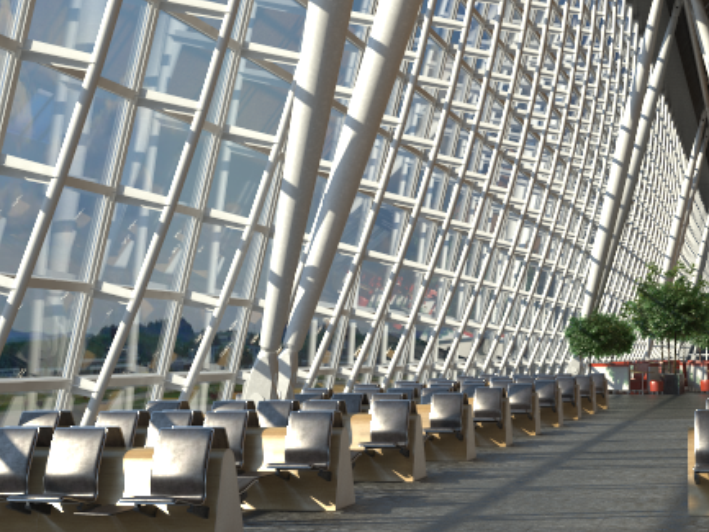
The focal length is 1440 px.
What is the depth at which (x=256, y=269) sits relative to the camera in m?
21.5

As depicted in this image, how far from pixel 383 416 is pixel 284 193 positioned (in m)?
3.30

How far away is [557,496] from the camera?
13732 millimetres

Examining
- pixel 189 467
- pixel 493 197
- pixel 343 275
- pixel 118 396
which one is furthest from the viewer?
pixel 493 197

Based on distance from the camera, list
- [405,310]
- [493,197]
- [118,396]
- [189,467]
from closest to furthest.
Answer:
1. [189,467]
2. [118,396]
3. [405,310]
4. [493,197]

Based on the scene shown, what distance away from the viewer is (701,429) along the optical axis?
12.2 meters

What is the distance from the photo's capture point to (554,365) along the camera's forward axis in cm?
5664

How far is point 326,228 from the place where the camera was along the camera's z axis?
19084mm

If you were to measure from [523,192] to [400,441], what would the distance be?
2654cm

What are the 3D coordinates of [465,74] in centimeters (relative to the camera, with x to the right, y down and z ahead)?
(242, -417, 3157)

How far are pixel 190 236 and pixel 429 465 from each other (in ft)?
14.2

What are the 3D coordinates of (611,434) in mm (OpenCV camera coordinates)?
(4285, 2819, 24181)

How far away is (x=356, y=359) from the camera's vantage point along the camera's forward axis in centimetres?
2816

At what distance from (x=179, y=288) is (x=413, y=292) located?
42.9 ft

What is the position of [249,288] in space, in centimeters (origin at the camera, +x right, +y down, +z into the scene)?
(-157, 34, 2149)

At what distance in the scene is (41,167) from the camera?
1358 cm

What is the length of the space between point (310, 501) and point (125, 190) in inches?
200

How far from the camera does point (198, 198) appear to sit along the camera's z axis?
18.9 m

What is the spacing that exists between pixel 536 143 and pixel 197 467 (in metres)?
32.8

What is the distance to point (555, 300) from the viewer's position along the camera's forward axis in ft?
155

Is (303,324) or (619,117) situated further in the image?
(619,117)

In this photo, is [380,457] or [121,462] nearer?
[121,462]

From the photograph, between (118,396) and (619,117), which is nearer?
(118,396)
